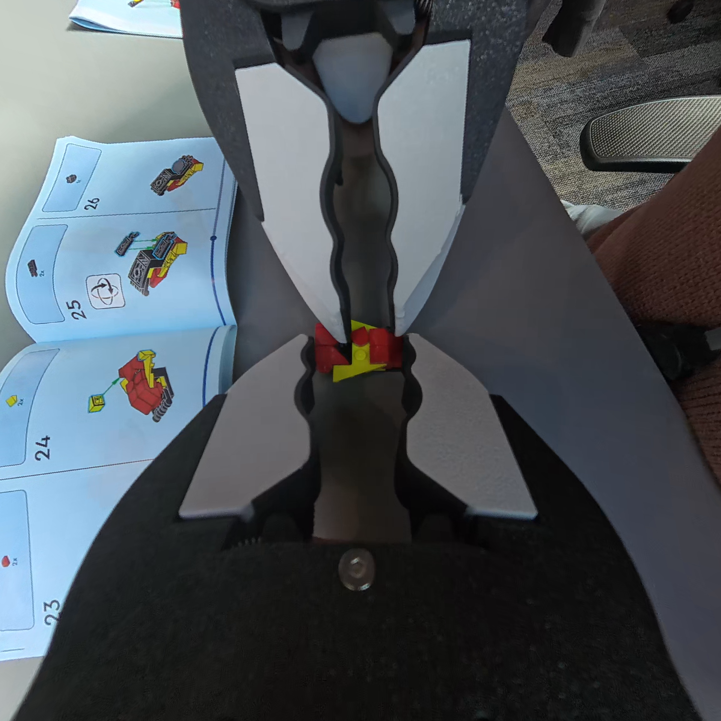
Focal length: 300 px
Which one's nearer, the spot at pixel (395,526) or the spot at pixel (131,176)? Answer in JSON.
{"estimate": "spot at pixel (395,526)"}
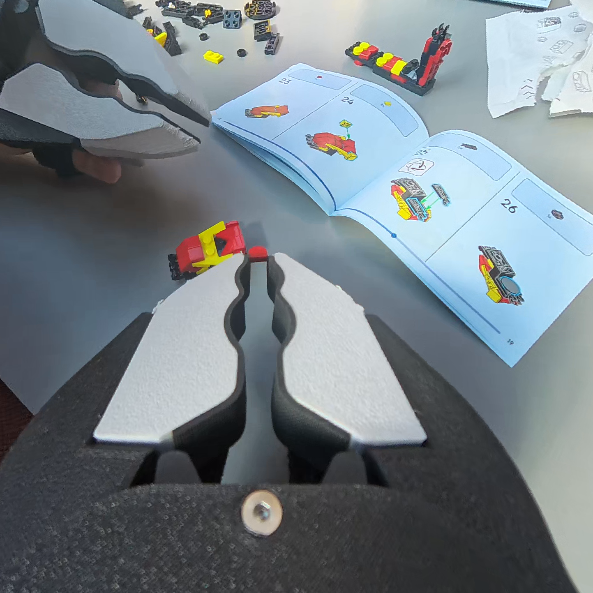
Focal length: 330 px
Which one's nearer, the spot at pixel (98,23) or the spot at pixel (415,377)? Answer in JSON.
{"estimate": "spot at pixel (415,377)"}
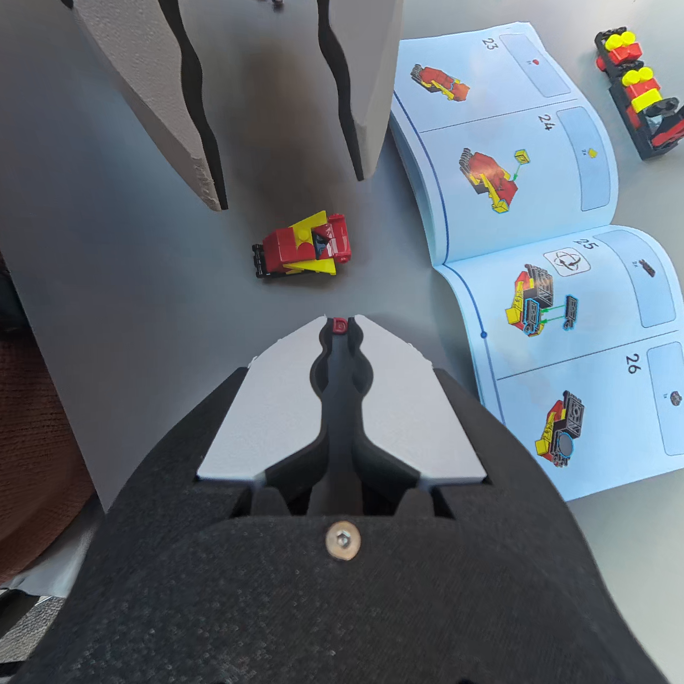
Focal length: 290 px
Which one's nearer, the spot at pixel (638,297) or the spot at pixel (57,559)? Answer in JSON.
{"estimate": "spot at pixel (638,297)"}
